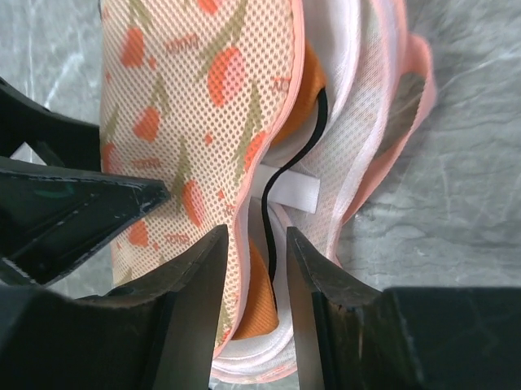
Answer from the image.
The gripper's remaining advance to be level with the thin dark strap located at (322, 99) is 6 cm.
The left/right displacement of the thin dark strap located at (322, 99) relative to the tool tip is 3 cm right.
